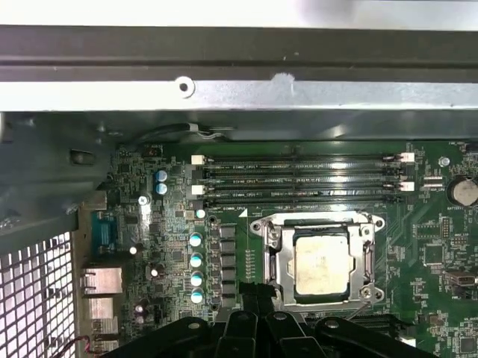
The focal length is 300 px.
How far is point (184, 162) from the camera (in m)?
0.220
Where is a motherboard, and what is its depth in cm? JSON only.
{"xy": [433, 253], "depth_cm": 23.2}
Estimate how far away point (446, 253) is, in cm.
23.3
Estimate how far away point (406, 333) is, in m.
0.214
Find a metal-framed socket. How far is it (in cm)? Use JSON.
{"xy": [272, 257], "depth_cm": 22.1}
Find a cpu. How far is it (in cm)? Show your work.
Pixel: (323, 262)
Opposite edges: (319, 236), (324, 295)
Apparent size = sqrt((324 - 319)^2 + (295 - 236)^2) = 59 px
Real size: about 4.5 cm
Distance = focal length * real size / apparent size = 300 * 4.5 / 59 = 22.9 cm
